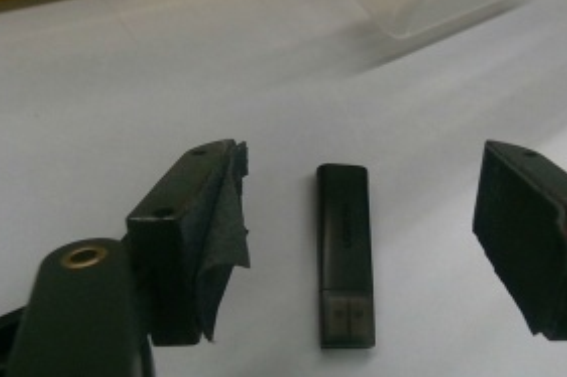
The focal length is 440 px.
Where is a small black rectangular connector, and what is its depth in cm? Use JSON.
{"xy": [346, 295], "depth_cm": 13.4}
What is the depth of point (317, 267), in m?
0.143
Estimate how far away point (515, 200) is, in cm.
9.3
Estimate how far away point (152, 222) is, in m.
0.074
